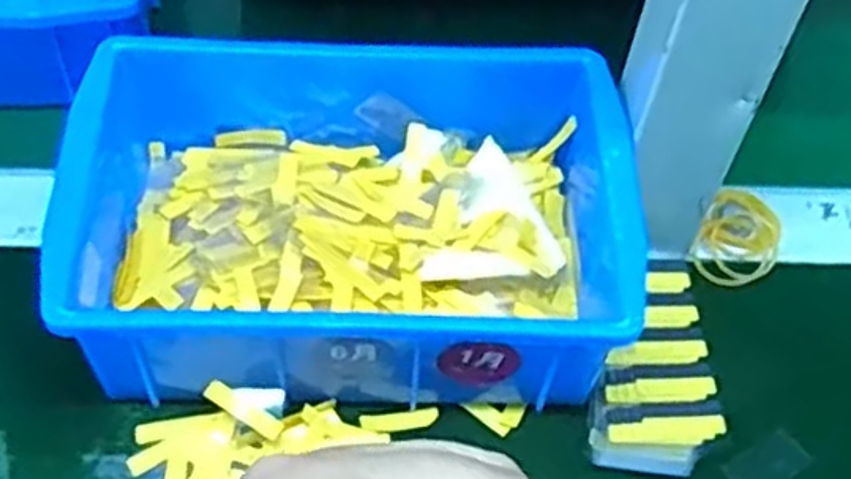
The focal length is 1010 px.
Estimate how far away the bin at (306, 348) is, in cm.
38.4
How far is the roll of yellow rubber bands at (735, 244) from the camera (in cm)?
43.2
